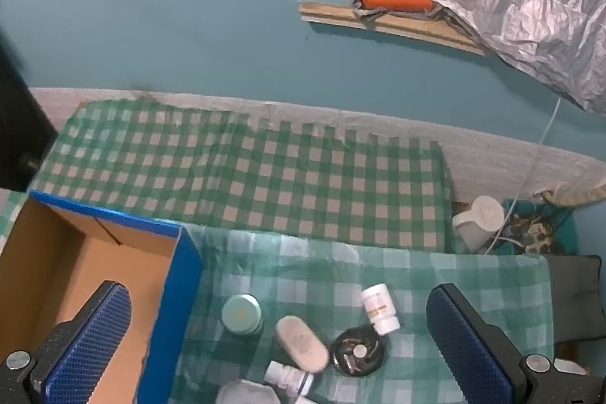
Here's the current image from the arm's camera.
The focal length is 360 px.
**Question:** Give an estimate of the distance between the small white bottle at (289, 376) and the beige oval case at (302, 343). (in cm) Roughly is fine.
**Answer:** Approximately 4 cm.

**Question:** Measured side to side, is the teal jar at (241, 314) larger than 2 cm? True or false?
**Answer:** True

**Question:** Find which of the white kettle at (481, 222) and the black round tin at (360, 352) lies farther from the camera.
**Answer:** That's the white kettle.

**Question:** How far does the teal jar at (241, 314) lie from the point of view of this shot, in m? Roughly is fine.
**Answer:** The camera is 0.34 m from the teal jar at (241, 314).

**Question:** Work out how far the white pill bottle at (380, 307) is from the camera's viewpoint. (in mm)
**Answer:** I'd estimate 373 mm.

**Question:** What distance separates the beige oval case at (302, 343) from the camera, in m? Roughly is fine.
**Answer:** Approximately 0.36 m.

